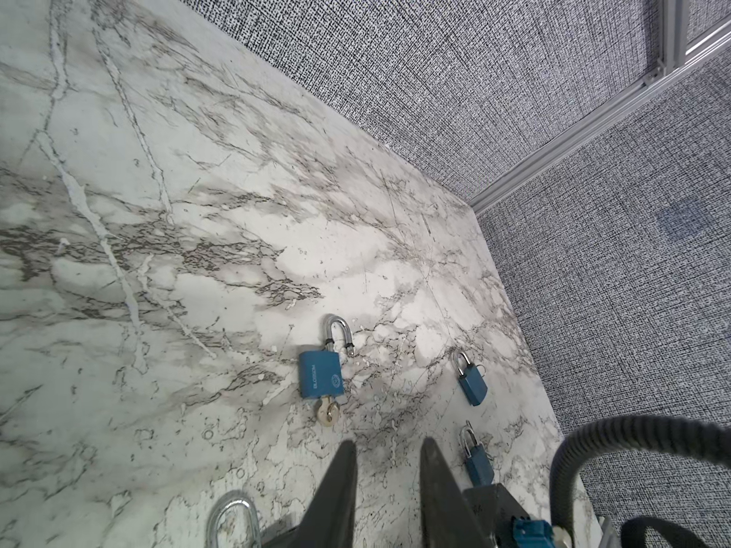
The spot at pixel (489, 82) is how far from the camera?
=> Approximately 57.6 cm.
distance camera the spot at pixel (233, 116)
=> Approximately 33.7 cm.
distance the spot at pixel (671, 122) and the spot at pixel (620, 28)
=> Approximately 22.1 cm.
